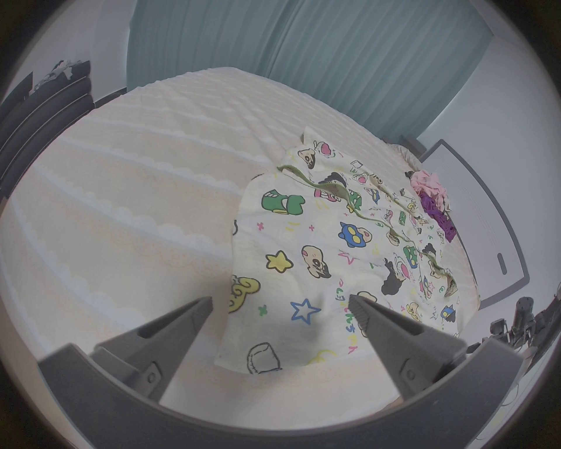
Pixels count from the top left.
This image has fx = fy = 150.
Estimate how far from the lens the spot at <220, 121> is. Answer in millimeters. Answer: 245 mm
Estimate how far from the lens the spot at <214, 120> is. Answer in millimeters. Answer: 240 mm
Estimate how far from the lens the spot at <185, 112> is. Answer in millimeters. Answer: 228 mm
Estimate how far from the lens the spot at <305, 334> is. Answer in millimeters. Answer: 109 mm
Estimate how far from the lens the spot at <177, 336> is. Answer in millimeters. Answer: 53 mm
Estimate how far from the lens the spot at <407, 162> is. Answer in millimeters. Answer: 972 mm
